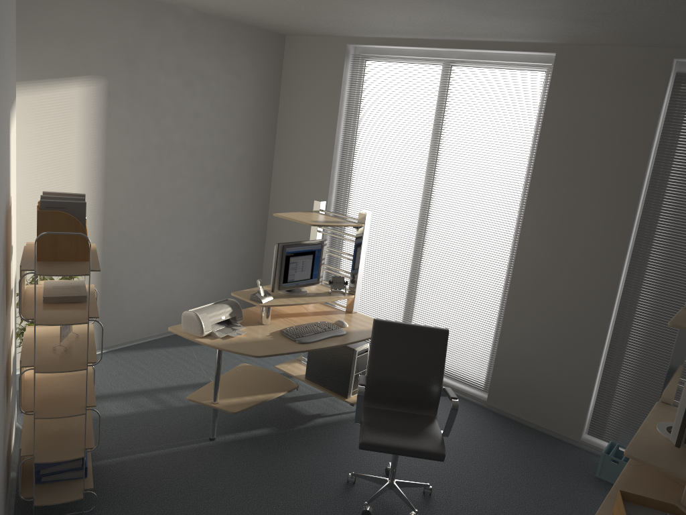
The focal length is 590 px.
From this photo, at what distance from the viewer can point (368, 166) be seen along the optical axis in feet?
19.1

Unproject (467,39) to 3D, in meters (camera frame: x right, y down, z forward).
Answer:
(1.01, -1.76, 4.81)

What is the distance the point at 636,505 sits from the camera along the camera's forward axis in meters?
2.58

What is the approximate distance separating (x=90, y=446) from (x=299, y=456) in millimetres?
1398

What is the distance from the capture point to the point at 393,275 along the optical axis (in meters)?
5.65

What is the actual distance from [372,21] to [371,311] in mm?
2682

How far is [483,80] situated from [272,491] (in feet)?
11.6

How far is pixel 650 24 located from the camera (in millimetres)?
3364

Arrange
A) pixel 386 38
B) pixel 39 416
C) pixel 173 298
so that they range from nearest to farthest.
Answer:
pixel 39 416 < pixel 386 38 < pixel 173 298

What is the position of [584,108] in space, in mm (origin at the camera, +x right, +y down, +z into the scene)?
(1781, -1094, 4382)

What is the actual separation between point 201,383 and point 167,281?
121 centimetres

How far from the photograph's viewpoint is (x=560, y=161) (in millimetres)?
4531

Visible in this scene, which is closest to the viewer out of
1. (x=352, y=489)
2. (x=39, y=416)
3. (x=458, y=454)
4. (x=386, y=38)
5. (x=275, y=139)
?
(x=39, y=416)

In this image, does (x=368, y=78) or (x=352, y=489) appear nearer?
(x=352, y=489)

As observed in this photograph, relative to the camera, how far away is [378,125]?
557 centimetres

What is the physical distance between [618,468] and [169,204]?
4.23m

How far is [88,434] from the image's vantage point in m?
3.31

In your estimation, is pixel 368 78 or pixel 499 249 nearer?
pixel 499 249

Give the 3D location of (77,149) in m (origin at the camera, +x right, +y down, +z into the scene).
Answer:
(-2.07, -0.84, 4.63)

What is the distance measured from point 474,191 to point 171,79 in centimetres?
280

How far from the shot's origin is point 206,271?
19.6ft

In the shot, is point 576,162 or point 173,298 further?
point 173,298

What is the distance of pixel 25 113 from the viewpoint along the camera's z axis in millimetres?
4266
